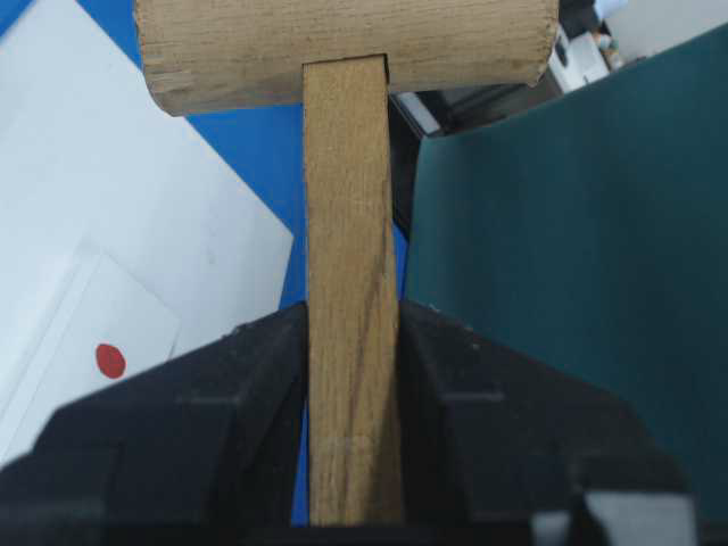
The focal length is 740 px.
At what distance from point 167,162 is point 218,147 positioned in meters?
0.069

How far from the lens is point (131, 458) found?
0.233 ft

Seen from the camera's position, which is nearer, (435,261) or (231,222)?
(231,222)

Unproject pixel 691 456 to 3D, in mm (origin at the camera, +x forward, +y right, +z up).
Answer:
(366, 164, -86)

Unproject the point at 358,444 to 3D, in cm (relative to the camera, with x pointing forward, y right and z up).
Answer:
(12.7, 0.0, -2.8)

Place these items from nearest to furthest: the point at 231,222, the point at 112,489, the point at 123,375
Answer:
1. the point at 112,489
2. the point at 123,375
3. the point at 231,222

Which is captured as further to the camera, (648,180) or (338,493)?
(648,180)

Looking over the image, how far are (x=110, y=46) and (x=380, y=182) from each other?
34.1 cm

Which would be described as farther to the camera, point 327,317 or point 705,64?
point 705,64

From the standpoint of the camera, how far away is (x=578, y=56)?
1641mm

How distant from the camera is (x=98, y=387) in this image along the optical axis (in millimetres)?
321

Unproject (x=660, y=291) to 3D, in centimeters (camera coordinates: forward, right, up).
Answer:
(43.4, 17.7, -0.5)

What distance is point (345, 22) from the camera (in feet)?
0.501

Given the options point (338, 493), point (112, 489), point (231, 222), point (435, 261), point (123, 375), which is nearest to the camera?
point (112, 489)

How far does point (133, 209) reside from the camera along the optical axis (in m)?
0.395

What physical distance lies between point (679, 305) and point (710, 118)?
0.488 feet

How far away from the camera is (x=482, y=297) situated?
0.527 m

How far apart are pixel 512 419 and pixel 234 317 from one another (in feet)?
1.200

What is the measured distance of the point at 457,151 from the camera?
2.123 feet

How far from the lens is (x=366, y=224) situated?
141mm

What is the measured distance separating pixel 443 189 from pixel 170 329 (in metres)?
0.323

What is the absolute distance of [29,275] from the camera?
0.328m

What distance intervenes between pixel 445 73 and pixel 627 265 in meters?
0.339
